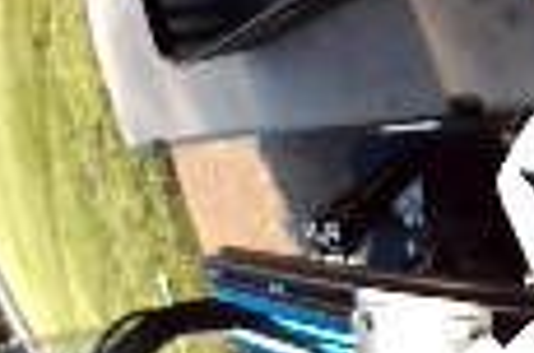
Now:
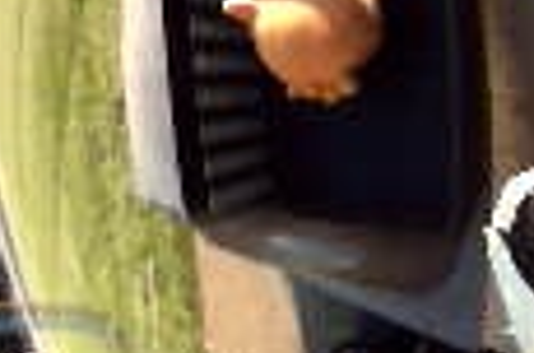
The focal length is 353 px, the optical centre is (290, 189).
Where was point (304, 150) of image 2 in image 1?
[248, 4]
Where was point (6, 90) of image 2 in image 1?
out of view
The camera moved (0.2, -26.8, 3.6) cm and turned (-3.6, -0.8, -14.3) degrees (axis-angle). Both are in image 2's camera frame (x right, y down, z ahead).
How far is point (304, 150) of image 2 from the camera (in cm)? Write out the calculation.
Match in image 1: (248, 4)
Lens distortion: too large to triangulate
Depth by eye ~ 44.1 cm
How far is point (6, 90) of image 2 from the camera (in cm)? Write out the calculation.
Match in image 1: out of view, so can't triangulate
Depth by eye ~ 413.5 cm
